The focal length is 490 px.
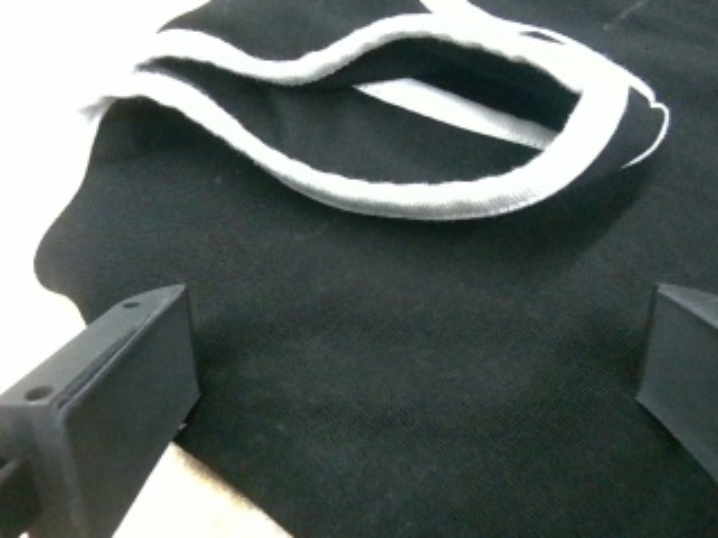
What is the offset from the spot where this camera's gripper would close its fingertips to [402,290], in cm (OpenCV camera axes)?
(-0.4, -0.3, -0.6)

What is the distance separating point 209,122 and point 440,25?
0.071 meters

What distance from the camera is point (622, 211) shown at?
11.6 cm

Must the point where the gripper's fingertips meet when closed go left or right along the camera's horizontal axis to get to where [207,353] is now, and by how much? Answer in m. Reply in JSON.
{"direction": "left", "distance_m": 0.046}

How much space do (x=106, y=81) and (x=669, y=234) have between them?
0.160 m

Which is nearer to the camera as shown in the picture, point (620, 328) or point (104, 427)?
point (104, 427)

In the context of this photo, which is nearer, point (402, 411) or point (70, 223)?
point (402, 411)

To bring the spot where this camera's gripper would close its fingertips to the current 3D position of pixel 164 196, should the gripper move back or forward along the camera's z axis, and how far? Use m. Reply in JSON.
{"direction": "forward", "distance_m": 0.028}

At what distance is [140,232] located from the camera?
5.06 inches

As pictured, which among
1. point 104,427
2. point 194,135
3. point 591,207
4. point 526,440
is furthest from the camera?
point 194,135

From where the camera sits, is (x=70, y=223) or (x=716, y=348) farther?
(x=70, y=223)

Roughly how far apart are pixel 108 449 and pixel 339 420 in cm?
3.9

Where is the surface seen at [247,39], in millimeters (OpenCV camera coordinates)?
(-37, -77, 164)

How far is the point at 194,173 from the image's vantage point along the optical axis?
146 millimetres

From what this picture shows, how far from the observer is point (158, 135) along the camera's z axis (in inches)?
6.14

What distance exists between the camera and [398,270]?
0.112 meters

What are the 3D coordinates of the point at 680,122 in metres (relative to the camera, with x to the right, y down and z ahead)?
(0.094, -0.043, 0.138)

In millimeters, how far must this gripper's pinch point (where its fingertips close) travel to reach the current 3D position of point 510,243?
26

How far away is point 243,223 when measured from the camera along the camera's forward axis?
130 millimetres

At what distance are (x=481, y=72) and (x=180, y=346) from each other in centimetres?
11.2

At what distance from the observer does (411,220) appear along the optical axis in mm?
120

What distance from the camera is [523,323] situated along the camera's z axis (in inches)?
3.88

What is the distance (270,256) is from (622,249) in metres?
0.081

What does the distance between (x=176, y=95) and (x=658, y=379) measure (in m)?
0.138

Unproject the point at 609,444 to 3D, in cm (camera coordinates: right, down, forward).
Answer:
(4.6, 3.2, 8.7)

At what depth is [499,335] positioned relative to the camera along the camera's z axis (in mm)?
98

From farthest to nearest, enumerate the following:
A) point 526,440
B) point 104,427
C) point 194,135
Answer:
point 194,135 → point 526,440 → point 104,427
